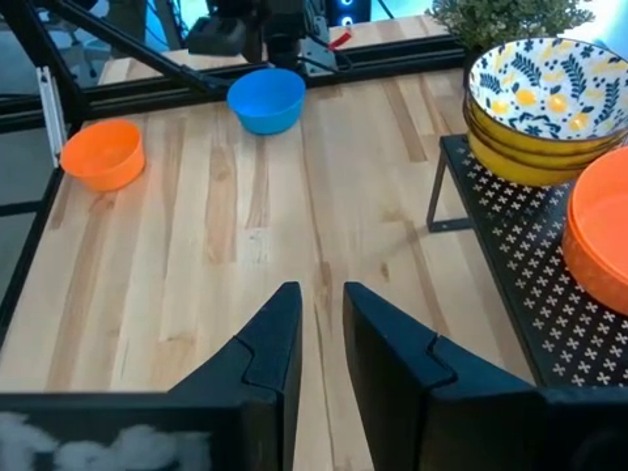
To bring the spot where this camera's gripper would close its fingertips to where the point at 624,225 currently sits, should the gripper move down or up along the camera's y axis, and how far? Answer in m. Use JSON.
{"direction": "up", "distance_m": 0.025}

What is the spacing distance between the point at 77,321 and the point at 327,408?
30.2 cm

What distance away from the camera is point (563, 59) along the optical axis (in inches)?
14.02

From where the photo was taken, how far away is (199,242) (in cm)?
53.3

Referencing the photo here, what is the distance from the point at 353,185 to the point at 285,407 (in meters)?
0.518

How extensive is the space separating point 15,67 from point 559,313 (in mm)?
3104

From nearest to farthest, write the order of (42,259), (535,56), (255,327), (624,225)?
(255,327) → (624,225) → (535,56) → (42,259)

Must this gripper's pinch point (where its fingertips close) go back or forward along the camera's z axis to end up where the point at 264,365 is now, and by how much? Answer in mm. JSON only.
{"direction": "back", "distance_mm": 45}

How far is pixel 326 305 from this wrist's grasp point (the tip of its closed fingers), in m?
0.364

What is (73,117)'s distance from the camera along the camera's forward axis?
692 mm

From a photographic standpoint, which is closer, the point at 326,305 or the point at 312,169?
the point at 326,305

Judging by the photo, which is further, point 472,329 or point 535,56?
point 472,329

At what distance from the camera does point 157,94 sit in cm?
70.7

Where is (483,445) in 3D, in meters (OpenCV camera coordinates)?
(0.018, 0.023, 0.047)

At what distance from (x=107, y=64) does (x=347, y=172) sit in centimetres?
55.3

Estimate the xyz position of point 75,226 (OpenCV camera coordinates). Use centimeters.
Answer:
(-32.7, -1.2, 56.2)

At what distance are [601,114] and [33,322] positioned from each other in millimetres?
602

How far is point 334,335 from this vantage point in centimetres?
44.8

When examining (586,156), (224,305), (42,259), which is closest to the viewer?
(586,156)

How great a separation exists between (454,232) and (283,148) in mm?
270

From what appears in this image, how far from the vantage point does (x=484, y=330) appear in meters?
0.441

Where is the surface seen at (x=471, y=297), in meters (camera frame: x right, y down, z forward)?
(0.167, 0.066, 0.463)

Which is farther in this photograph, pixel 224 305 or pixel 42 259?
pixel 42 259

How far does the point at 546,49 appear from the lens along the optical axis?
355 mm

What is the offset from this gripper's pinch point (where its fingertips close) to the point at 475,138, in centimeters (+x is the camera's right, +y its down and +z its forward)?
(12.3, -9.5, 23.3)

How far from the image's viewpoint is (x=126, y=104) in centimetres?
70.1

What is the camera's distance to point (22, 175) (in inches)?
72.51
